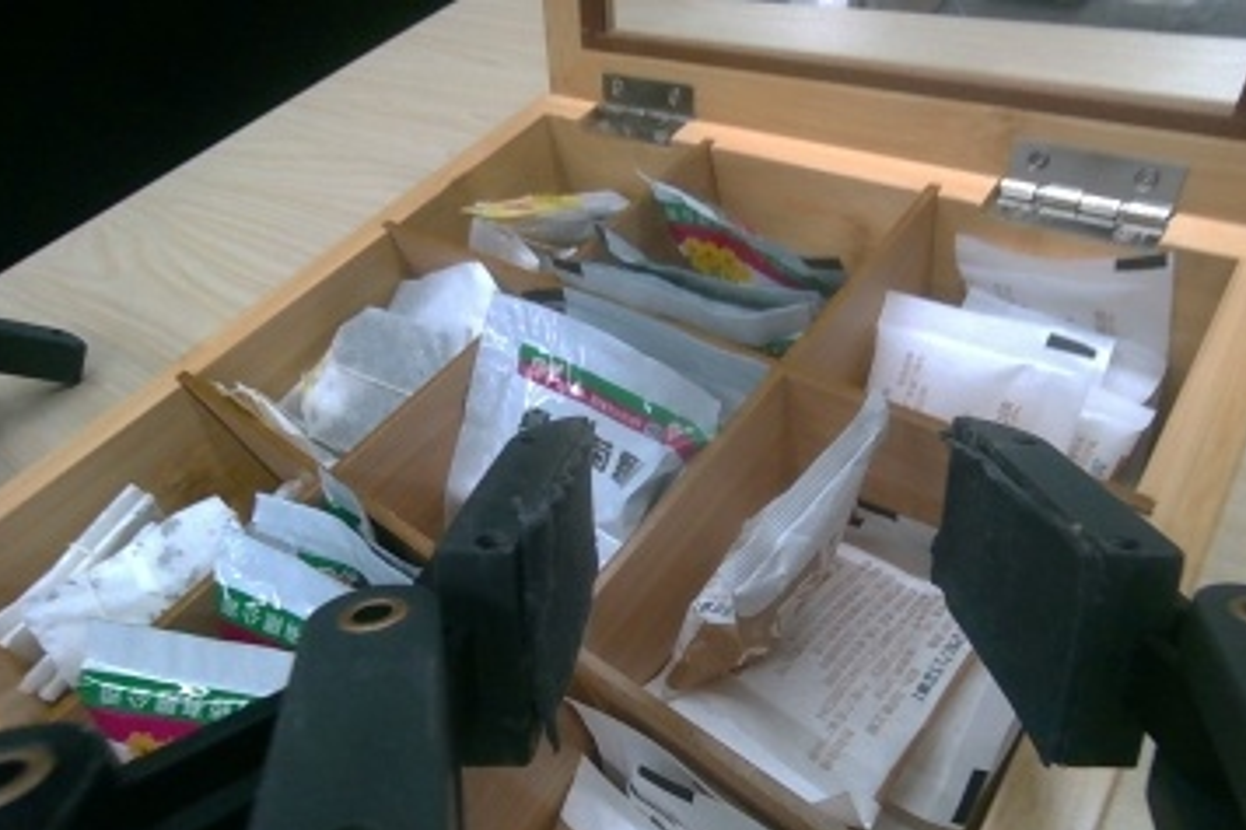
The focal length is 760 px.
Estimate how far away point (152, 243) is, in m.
0.40
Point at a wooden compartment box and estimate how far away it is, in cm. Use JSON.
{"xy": [852, 152], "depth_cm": 20.5}
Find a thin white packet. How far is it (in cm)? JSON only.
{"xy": [964, 362], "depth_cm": 17.2}
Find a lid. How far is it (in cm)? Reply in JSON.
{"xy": [932, 89], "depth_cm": 18.9}
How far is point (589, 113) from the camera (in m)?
0.25
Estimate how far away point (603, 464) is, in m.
0.17
